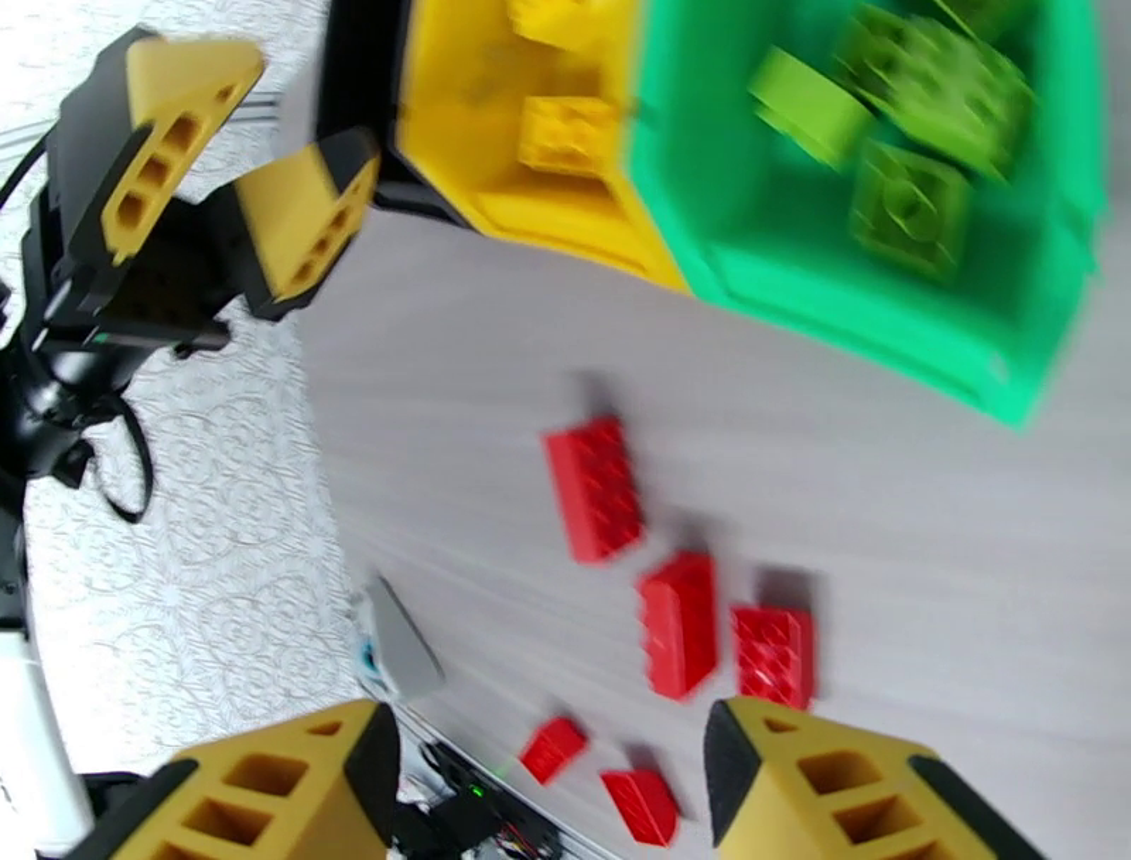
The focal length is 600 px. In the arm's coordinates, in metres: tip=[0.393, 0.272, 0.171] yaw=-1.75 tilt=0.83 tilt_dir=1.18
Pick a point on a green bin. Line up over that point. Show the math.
Green bin: pixel (877, 311)
Going straight down, the gripper lands at: (884, 474)
Gap right in the image ≈ 0.002 m
Gap up in the image ≈ 0.060 m
Image right, in the arm's axes = (cos(yaw), sin(yaw)) = (cos(-1.75), sin(-1.75)) = (-0.178, -0.984)
Image up, in the arm's axes = (-sin(yaw), cos(yaw)) = (0.984, -0.178)
Move = gap right × image right + gap up × image up = 0.002 × (-0.178, -0.984) + 0.060 × (0.984, -0.178) = (0.059, -0.013) m
Goal = tip + move = (0.393, 0.272) + (0.059, -0.013) = (0.452, 0.259) m
Length of the move = √(0.059² + (-0.013)²) = 0.060 m
Lined up to begin with (within 0.02 m)? 0.060 ≥ 0.02, so no
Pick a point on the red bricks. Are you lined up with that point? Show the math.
Red bricks: pixel (598, 487)
Going straight down, the gripper lands at: (884, 474)
Gap right in the image ≈ -0.120 m
Gap up in the image ≈ -0.032 m
Image right, in the arm's axes = (cos(yaw), sin(yaw)) = (cos(-1.75), sin(-1.75)) = (-0.178, -0.984)
Image up, in the arm's axes = (-sin(yaw), cos(yaw)) = (0.984, -0.178)
Move = gap right × image right + gap up × image up = -0.120 × (-0.178, -0.984) + (-0.032) × (0.984, -0.178) = (-0.010, 0.124) m
Goal = tip + move = (0.393, 0.272) + (-0.010, 0.124) = (0.383, 0.396) m
Length of the move = √((-0.010)² + 0.124²) = 0.124 m
Lined up (within 0.02 m)? 0.124 ≥ 0.02, so no
